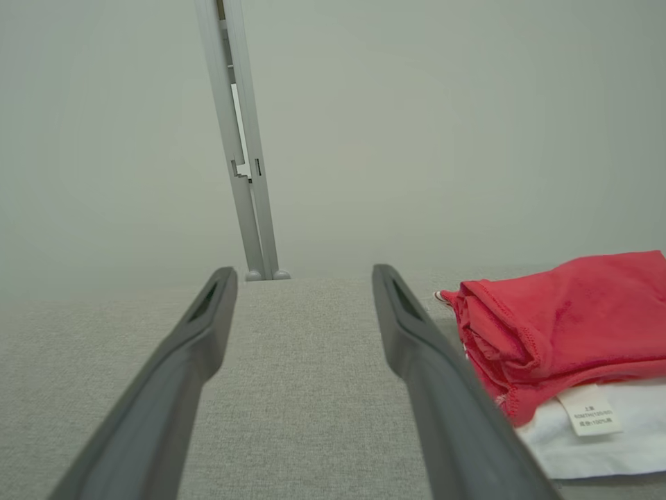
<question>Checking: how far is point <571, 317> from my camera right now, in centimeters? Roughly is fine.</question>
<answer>27 cm from the camera.</answer>
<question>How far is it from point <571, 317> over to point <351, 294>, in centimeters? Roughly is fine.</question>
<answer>My estimate is 23 cm.</answer>
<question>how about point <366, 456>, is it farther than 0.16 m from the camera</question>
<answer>yes</answer>
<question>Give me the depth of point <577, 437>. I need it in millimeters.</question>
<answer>Depth: 221 mm.</answer>
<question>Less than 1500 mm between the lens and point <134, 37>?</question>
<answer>yes</answer>
